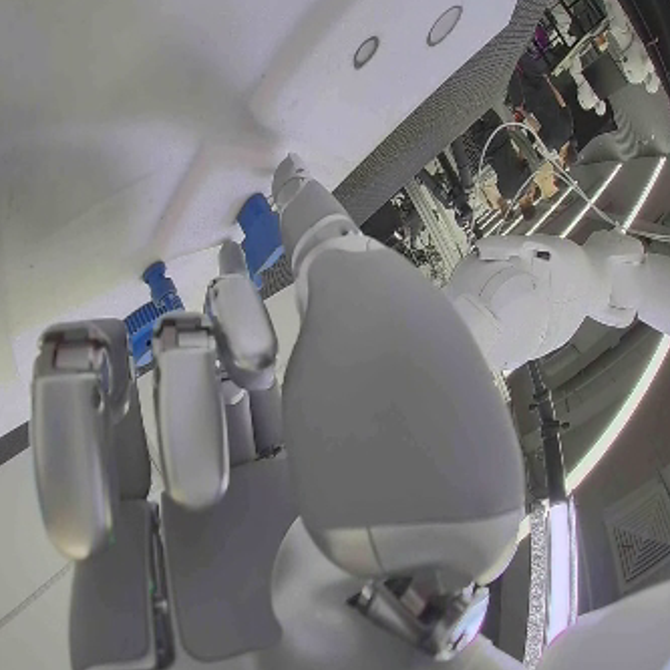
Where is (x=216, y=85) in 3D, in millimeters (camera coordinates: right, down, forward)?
(-32, -55, 57)

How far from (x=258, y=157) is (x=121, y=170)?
0.196ft

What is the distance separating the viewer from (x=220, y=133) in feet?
0.247

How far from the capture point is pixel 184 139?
0.066 metres

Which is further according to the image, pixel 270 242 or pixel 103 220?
pixel 270 242

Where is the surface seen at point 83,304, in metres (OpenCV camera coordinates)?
(-0.114, -0.008, 0.090)

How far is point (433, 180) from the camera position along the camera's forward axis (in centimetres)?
67.0

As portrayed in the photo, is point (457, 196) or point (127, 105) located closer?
point (127, 105)

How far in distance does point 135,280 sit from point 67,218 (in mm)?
67

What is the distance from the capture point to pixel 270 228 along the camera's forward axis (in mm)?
120

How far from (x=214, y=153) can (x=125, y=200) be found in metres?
0.034

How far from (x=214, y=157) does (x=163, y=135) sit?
1.07 inches

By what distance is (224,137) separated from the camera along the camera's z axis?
7.9cm

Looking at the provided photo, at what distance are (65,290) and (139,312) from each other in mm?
72

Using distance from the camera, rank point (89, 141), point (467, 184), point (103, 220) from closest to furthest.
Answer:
1. point (89, 141)
2. point (103, 220)
3. point (467, 184)

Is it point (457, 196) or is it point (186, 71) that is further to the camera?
point (457, 196)

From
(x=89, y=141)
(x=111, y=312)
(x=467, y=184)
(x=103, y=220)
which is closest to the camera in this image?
(x=89, y=141)

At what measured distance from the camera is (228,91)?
2.44 inches

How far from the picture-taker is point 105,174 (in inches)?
2.04

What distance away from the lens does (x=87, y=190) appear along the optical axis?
0.165 feet

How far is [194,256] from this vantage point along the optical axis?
143 millimetres

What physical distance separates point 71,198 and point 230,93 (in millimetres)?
53

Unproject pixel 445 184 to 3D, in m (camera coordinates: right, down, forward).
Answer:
(0.319, -0.328, 0.684)
